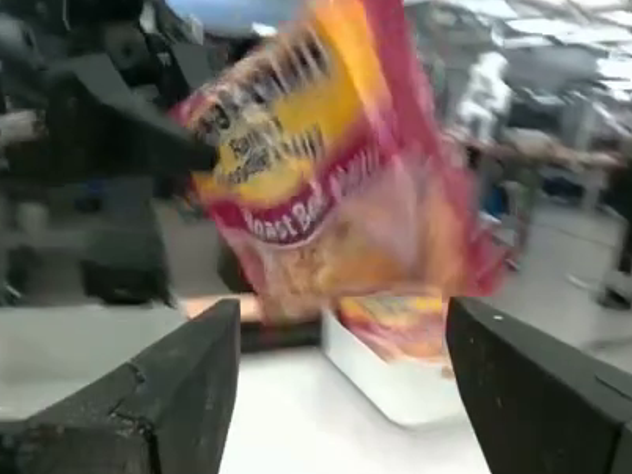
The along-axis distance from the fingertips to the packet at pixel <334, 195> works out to 3.7 inches.
